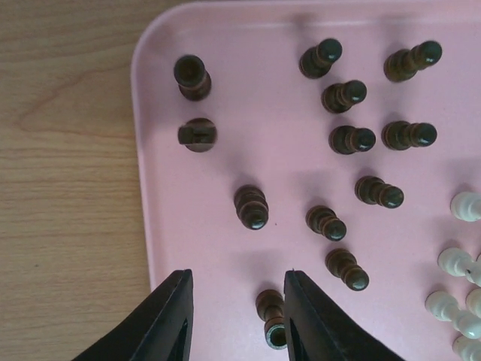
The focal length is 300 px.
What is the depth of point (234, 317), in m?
0.169
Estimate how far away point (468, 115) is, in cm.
16.1
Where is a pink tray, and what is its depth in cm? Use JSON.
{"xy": [266, 110], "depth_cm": 15.5}
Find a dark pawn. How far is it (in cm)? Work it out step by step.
Location: (404, 63)
Edges: (407, 48), (418, 70)
Apparent size = sqrt((418 - 407)^2 + (70 - 48)^2) = 25 px
Real size: about 1.2 cm
Depth = focal length * real size / apparent size = 300 * 1.2 / 25 = 14.4 cm
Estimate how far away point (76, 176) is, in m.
0.157
